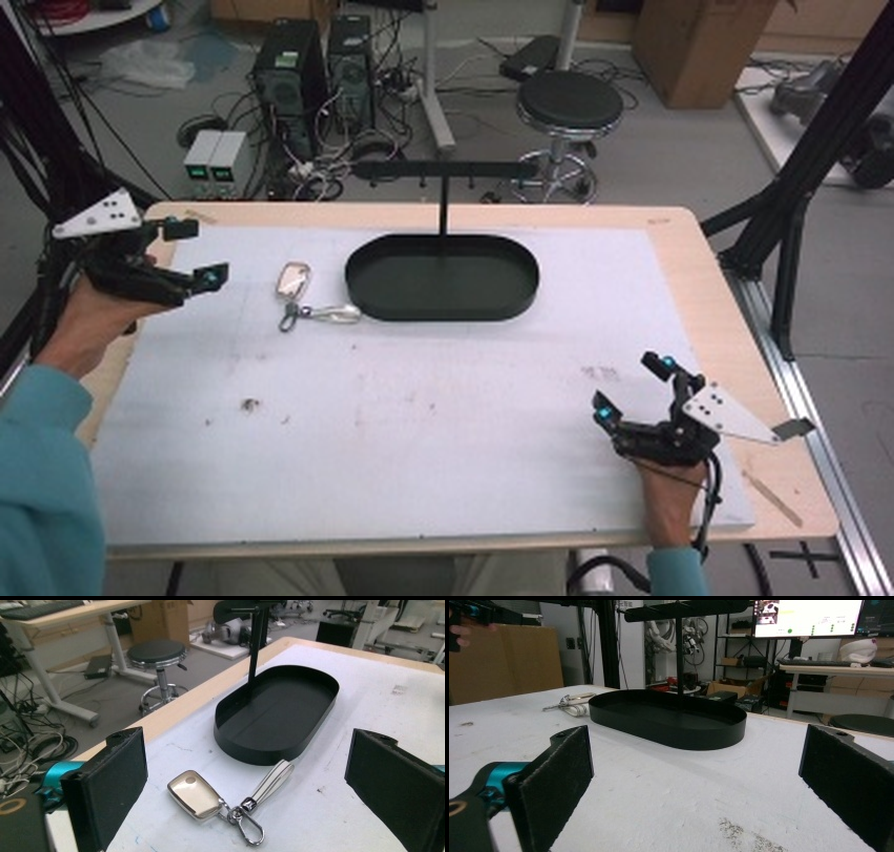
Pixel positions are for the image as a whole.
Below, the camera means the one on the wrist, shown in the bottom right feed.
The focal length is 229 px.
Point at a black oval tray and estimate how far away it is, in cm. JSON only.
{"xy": [670, 732], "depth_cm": 29.8}
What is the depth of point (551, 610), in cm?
186.5
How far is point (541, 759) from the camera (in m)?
0.065
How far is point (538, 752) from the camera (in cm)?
29.1
